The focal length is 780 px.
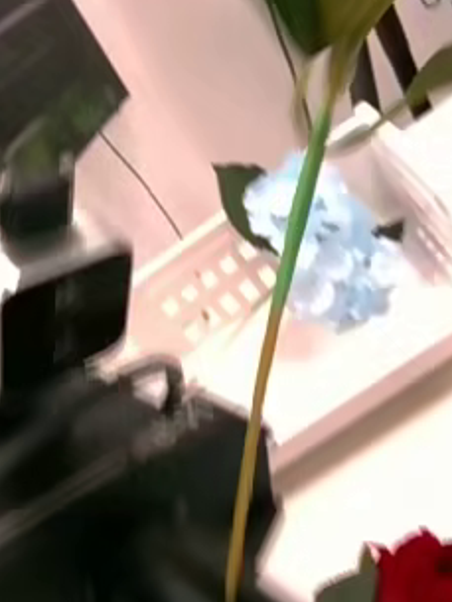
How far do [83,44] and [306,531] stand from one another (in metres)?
1.794

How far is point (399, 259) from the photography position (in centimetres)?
71.7

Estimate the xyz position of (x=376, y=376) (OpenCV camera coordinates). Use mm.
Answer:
(111, 55, 575)

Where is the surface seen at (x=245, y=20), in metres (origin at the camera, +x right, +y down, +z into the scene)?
(0.057, -0.805, 2.183)

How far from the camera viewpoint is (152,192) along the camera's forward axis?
2.384 metres

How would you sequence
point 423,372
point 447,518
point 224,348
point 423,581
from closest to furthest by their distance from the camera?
point 423,581 < point 447,518 < point 423,372 < point 224,348

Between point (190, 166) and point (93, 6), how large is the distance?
0.533 metres

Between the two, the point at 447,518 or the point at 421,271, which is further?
the point at 421,271

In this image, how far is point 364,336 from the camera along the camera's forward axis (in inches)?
26.50

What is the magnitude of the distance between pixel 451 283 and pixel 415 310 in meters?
0.038

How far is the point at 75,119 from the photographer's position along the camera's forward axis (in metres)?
1.927

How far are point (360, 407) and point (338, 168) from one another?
279mm

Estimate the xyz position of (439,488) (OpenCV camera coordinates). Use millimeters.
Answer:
(142, 124, 516)

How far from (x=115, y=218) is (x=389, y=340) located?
1.806 m

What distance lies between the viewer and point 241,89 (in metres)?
2.269

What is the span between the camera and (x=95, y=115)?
2009mm

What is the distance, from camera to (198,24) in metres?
2.174

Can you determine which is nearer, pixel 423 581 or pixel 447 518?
pixel 423 581

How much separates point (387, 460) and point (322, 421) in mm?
55

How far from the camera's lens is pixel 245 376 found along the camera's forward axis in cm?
74.7

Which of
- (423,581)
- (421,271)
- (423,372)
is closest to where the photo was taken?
(423,581)

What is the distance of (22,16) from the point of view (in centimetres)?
187.7
